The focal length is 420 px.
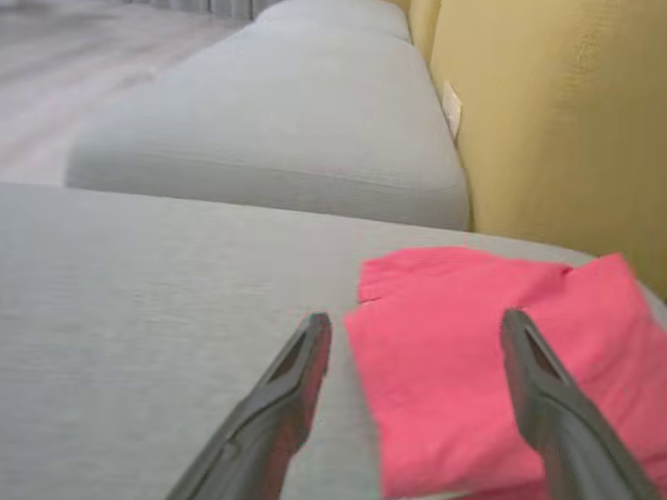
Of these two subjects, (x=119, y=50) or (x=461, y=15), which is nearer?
(x=461, y=15)

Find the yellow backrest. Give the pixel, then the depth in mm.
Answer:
[615, 78], 408 mm

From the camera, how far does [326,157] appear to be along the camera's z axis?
596mm

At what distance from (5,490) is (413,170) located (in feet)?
1.73

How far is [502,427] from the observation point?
15.6cm

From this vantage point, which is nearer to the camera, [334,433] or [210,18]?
[334,433]

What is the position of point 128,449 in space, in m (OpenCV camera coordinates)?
(-0.094, 0.092, 0.203)

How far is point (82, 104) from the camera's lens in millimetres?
1670

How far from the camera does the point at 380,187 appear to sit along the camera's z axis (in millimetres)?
578

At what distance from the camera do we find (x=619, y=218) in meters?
0.48

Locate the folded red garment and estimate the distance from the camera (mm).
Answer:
(451,394), 187 mm

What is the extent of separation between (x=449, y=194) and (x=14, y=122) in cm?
148.6

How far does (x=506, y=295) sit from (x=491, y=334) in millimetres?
28

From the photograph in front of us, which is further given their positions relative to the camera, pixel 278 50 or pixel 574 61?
pixel 278 50

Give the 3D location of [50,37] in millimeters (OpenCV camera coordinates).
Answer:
(-1400, -1057, 2420)

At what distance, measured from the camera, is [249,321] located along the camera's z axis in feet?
0.90

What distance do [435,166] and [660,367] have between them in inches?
18.51

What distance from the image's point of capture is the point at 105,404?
0.727 ft

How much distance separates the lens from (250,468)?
0.220 ft
